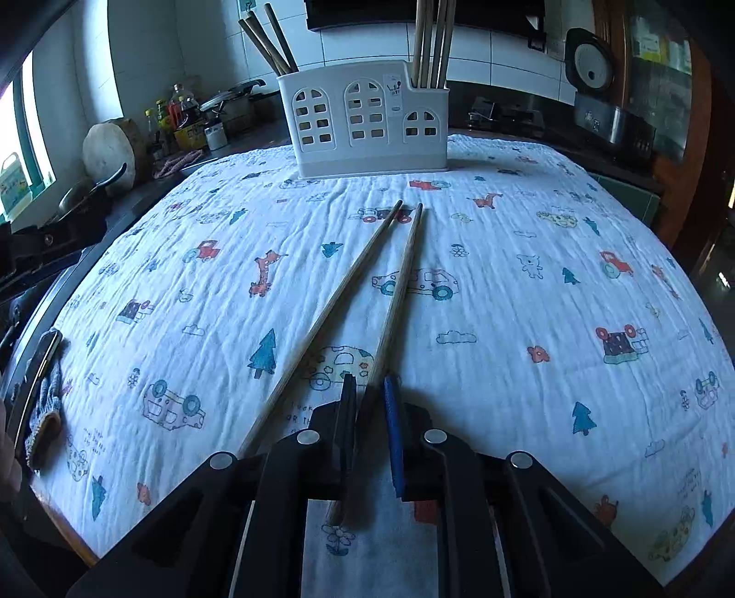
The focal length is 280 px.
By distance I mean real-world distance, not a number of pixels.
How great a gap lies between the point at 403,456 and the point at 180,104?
112.8cm

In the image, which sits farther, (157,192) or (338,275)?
(157,192)

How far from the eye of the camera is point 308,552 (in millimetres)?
80

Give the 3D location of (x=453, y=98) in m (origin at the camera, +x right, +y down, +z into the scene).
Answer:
(0.339, -0.832, 0.827)

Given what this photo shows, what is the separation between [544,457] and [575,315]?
0.096 m

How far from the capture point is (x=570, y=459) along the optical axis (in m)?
0.091

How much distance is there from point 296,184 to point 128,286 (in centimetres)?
23.0

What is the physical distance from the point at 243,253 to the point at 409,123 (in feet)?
0.748

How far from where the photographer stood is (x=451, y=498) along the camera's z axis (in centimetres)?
5.4

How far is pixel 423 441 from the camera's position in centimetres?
7.8

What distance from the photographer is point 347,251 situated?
8.04 inches

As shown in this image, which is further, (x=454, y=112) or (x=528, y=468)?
(x=454, y=112)

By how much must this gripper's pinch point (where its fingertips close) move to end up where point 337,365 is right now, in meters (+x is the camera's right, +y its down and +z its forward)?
(-0.015, -0.010, 0.011)

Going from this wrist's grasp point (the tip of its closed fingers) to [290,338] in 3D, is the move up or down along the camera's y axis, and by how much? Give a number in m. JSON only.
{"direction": "up", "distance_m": 0.022}

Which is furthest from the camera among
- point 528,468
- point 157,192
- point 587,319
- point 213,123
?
point 213,123

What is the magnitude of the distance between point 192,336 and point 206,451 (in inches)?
3.29

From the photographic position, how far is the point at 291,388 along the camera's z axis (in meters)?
0.134

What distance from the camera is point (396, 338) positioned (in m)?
0.148

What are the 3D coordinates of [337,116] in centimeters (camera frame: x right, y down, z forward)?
(-3.2, -22.1, 26.1)

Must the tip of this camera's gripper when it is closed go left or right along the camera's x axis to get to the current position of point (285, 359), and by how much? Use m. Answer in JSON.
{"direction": "left", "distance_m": 0.044}

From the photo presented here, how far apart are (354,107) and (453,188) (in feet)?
0.468

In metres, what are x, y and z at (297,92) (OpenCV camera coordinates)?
(-0.077, -0.248, 0.239)

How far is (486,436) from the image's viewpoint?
0.353 ft

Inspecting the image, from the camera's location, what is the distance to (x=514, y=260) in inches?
7.21

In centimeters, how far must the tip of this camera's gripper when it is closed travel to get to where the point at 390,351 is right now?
2.5

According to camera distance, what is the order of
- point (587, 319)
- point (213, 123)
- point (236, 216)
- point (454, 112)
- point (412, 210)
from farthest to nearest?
point (454, 112), point (213, 123), point (236, 216), point (412, 210), point (587, 319)

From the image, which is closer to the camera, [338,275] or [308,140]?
[338,275]
